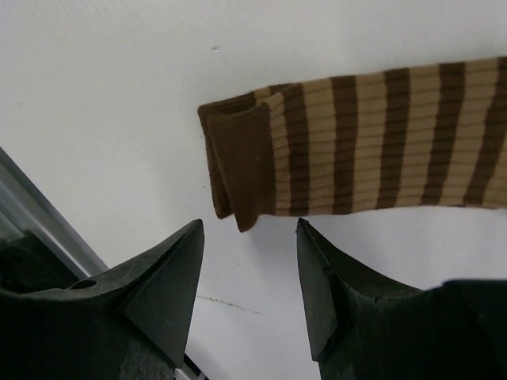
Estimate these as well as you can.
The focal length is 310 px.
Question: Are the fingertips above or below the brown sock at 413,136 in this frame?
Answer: below

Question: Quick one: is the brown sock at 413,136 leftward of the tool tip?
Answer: no

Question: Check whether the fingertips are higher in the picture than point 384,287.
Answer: yes

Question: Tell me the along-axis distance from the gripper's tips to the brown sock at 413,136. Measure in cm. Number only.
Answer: 3.9

